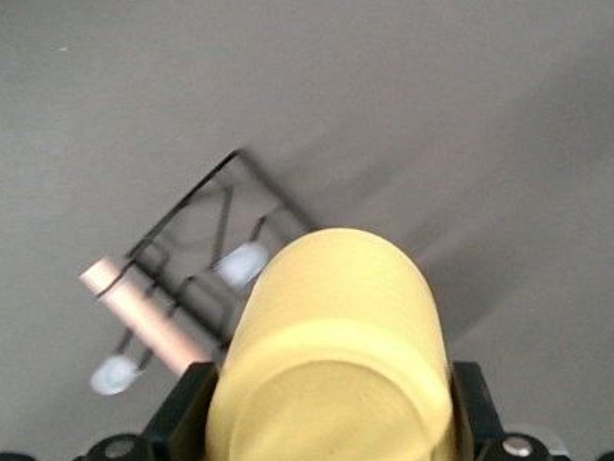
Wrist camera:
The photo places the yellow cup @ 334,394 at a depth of 5.2 inches.
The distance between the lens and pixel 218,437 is 5.5 inches.
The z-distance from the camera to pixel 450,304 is 20.6 inches.
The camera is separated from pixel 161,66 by 18.4 inches.
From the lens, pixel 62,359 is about 21.5 inches away.
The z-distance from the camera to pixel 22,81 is 18.7 inches.
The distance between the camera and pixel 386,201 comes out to 19.5 inches.
